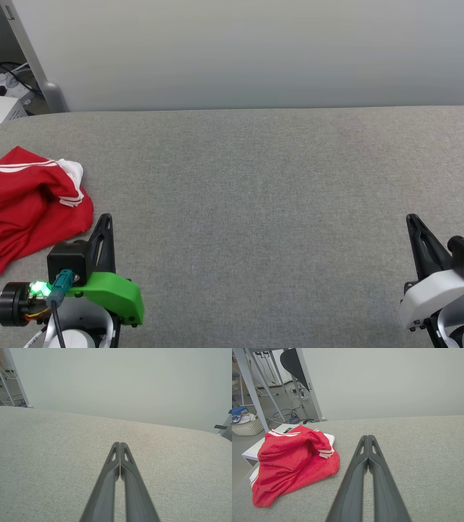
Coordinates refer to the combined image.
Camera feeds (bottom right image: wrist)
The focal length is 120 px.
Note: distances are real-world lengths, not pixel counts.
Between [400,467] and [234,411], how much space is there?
1.644m

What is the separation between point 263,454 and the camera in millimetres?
259

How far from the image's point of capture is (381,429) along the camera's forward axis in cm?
37.2

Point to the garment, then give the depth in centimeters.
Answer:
(291, 464), 27.1 centimeters

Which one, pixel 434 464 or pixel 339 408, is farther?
pixel 339 408

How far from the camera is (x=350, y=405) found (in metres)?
0.681

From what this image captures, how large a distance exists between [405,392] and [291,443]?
1.868 feet

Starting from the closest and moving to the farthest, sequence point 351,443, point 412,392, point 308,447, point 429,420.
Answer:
point 308,447, point 351,443, point 429,420, point 412,392

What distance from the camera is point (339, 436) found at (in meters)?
0.379

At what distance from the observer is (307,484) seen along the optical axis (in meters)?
0.260

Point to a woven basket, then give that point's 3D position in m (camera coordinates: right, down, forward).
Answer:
(245, 425), at (-0.933, -0.088, 1.151)

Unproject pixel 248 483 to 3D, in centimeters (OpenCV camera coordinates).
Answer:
(-24.3, 12.0, 31.1)

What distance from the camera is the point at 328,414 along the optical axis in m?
0.753

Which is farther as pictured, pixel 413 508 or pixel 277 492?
pixel 277 492

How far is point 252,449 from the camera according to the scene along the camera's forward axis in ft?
2.424

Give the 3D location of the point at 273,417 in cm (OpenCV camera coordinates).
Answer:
(-88.6, -21.4, 149.4)

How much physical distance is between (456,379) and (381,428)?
0.487m

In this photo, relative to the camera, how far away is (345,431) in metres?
0.398

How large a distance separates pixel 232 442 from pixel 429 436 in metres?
1.563
